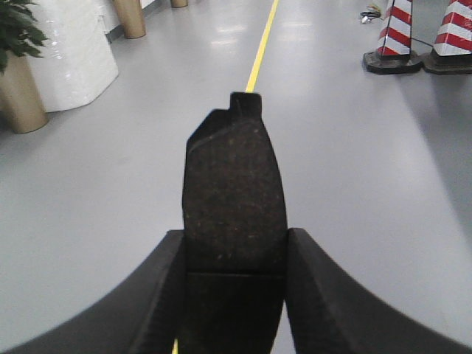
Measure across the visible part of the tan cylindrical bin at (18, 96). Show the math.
Actual span ≈ 44.7 cm
Edge pixels: (7, 63), (30, 130)
Span in pixels = √((30 - 7)² + (130 - 63)²) = 71 px
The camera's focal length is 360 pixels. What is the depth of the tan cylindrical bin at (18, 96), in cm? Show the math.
Distance = focal length × actual span / span in pixels = 360 × 44.7 / 71 = 226.6 cm
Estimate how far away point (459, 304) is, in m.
1.16
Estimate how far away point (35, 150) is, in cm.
226.8
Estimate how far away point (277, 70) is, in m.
2.87
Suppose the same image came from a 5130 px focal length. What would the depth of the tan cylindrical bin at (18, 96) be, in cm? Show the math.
Distance = focal length × actual span / span in pixels = 5130 × 44.7 / 71 = 3229.7 cm
